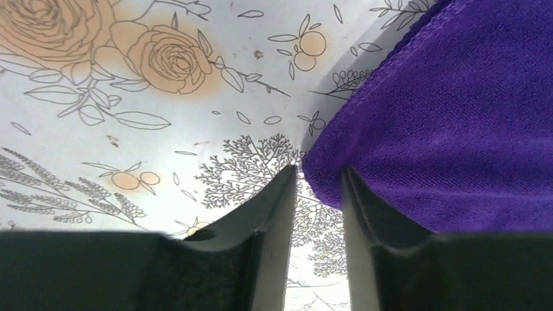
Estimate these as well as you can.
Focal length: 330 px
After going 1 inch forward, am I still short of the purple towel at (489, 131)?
No.

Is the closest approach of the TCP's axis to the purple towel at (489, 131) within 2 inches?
No.

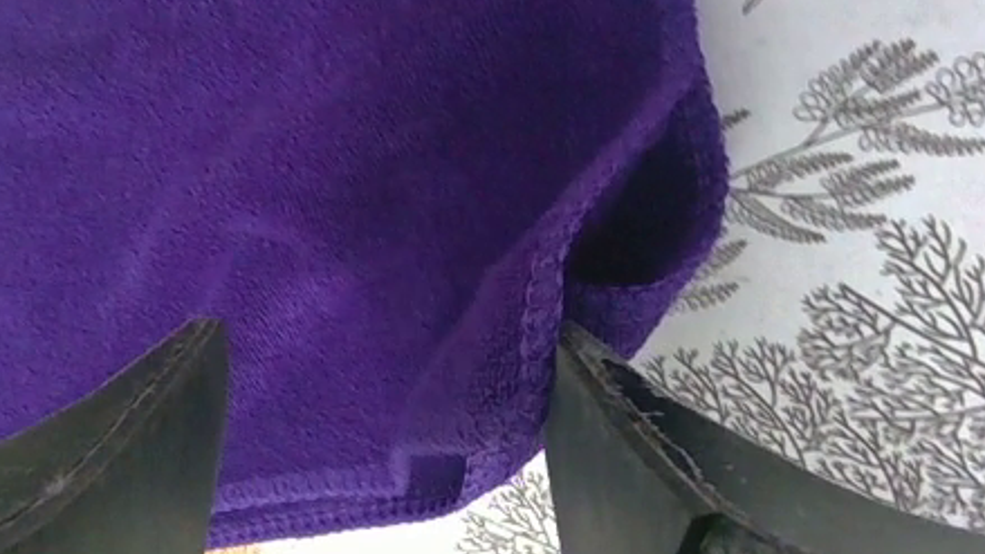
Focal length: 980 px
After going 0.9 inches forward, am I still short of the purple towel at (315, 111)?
Yes.

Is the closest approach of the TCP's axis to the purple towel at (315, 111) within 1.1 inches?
Yes.

